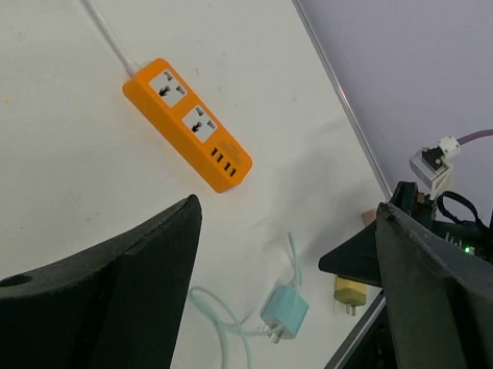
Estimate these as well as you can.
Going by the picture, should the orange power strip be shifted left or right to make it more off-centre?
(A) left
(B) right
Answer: (A)
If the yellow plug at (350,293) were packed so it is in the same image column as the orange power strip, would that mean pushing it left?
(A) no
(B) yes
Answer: (B)
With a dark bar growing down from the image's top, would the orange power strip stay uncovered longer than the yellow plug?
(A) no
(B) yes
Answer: (A)
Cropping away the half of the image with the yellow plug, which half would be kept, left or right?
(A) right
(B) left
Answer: (B)
